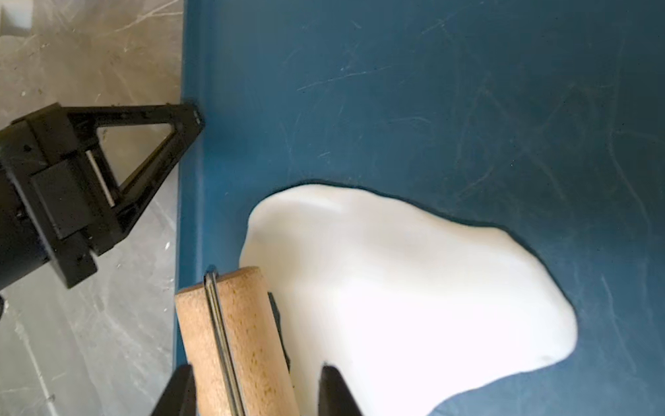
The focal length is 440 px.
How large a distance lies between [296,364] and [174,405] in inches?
6.29

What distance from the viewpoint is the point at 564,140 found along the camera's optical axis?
0.614ft

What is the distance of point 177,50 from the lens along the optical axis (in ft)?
0.834

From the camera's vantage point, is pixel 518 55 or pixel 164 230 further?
pixel 164 230

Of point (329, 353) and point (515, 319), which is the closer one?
point (515, 319)

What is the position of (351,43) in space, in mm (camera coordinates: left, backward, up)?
(-8, -213, 75)

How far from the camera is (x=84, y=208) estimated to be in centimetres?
17.1

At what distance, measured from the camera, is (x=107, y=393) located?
28.8 centimetres

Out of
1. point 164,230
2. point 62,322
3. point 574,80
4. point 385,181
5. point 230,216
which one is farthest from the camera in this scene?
point 62,322

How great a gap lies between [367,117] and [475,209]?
58 mm

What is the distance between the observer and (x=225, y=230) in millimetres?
243

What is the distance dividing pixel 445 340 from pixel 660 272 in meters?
0.076

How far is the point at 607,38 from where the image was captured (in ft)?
0.591

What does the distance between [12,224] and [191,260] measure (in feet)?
0.327

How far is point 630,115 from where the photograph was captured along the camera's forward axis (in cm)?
18.0

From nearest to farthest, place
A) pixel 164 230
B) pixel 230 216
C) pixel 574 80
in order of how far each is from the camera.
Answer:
pixel 574 80 → pixel 230 216 → pixel 164 230

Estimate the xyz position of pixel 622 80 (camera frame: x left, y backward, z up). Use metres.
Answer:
(-0.103, -0.180, 0.045)

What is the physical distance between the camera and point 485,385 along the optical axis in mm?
204

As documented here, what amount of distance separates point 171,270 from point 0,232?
10.6cm

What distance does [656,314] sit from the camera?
18.3 centimetres

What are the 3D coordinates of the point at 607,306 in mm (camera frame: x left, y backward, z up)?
(-95, -187, -30)
